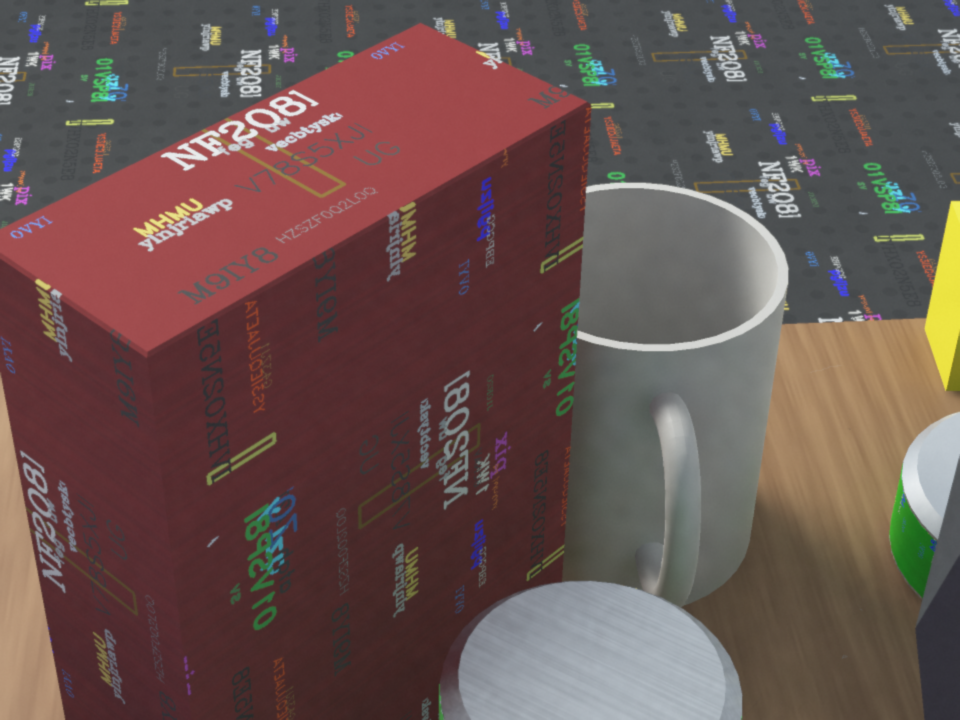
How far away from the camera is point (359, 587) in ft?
1.553

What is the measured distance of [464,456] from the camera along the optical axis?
0.483m

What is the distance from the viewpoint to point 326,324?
0.414 metres

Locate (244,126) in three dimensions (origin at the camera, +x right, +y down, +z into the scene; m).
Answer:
(-0.056, -0.056, 0.443)

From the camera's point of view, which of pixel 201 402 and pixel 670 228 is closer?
pixel 201 402

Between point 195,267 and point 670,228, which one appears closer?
point 195,267

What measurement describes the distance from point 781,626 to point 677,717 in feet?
0.639

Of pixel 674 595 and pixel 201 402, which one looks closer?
pixel 201 402

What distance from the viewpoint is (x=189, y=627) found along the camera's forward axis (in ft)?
1.397

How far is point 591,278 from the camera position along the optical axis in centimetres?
60.3

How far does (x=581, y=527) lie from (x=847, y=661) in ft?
0.302

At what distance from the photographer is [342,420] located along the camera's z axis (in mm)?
435

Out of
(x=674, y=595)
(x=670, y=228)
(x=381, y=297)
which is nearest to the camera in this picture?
(x=381, y=297)

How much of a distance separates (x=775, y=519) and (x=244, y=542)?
246 mm

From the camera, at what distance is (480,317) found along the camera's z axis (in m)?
0.460

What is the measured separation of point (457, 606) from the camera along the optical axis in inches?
20.33

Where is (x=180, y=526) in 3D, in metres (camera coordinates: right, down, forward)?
(-0.066, 0.037, 0.407)

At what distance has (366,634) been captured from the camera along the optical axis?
0.486m

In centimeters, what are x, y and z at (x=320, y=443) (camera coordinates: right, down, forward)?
(-3.7, 1.9, 43.2)

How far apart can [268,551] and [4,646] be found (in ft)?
0.557

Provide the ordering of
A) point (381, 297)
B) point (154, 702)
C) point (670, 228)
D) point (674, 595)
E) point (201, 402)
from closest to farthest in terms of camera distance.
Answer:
point (201, 402) → point (381, 297) → point (154, 702) → point (674, 595) → point (670, 228)

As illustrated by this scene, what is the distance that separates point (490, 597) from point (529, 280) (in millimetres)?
106

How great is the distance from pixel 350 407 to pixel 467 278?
0.142ft
